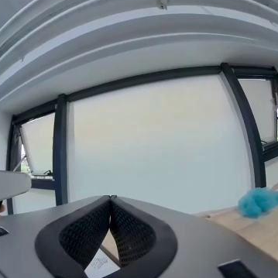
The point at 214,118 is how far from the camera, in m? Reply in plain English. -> Roughly 0.878 m from the viewpoint.
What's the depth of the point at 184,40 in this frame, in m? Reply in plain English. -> Close to 0.670 m.
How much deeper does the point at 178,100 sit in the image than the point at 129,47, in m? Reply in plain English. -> 0.236 m farther.
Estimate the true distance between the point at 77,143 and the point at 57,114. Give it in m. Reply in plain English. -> Looks like 0.344 m.
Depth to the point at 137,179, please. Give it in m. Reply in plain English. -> It's 0.820 m away.
